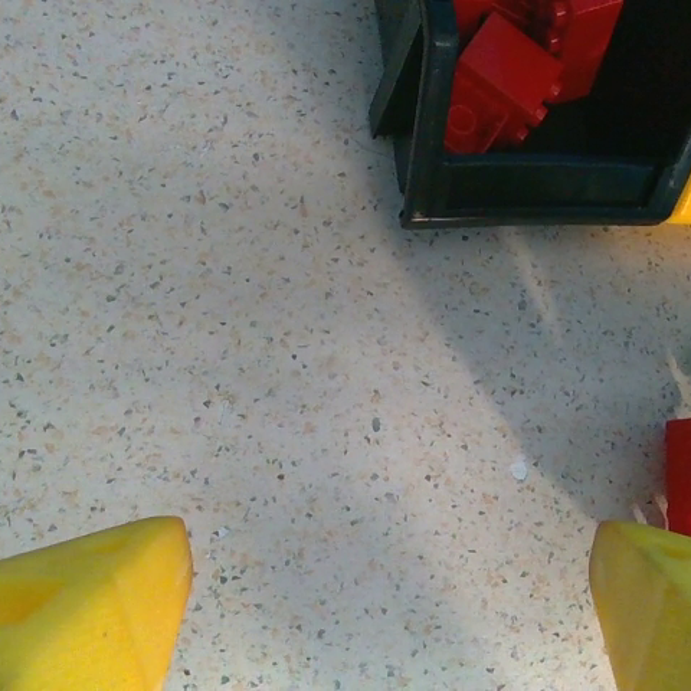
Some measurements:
**Question:** Horizontally in the image, which side of the black bin seen at column 655, row 123 is the gripper on?
**Answer:** left

**Question:** Does pushing the gripper 5.3 in ahead make its fingertips undershoot the black bin seen at column 655, row 123?
**Answer:** yes

**Question:** In which vertical direction within the image would the gripper move toward the black bin seen at column 655, row 123?
**Answer:** up

